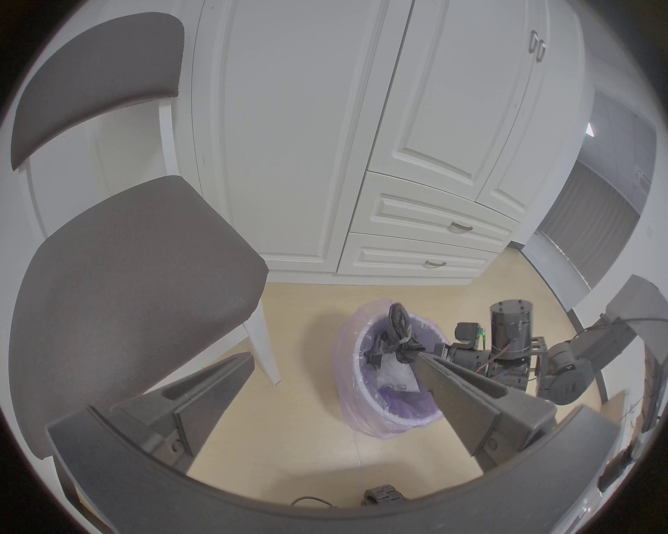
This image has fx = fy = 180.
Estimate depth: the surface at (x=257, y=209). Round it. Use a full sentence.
In this image, the depth of the surface at (x=257, y=209) is roughly 43 cm.
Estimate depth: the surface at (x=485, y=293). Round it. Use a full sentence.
In this image, the depth of the surface at (x=485, y=293) is roughly 88 cm.
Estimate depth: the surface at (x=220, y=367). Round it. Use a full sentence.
In this image, the depth of the surface at (x=220, y=367) is roughly 7 cm.
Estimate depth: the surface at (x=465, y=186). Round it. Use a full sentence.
In this image, the depth of the surface at (x=465, y=186) is roughly 44 cm.
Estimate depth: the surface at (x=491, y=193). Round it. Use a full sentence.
In this image, the depth of the surface at (x=491, y=193) is roughly 46 cm.
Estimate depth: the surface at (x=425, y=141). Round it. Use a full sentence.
In this image, the depth of the surface at (x=425, y=141) is roughly 35 cm.
